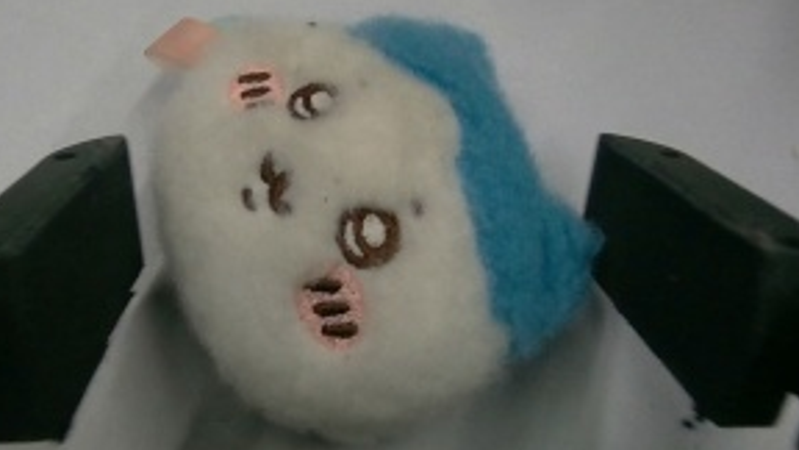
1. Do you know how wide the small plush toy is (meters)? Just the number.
0.052
